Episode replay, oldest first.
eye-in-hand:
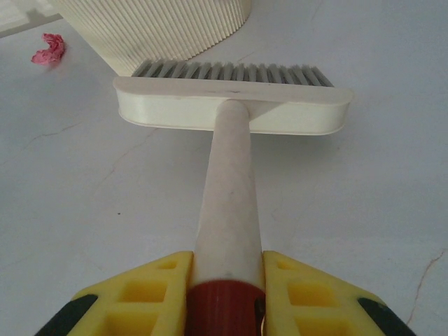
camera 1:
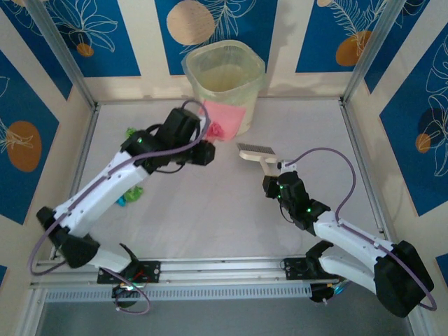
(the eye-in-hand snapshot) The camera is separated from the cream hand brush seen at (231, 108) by 15 cm.
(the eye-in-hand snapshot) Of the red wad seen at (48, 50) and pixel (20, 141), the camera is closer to pixel (20, 141).
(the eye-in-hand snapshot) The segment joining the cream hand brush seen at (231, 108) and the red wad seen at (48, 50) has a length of 43 cm.
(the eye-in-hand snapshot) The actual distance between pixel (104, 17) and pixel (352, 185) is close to 27 cm.
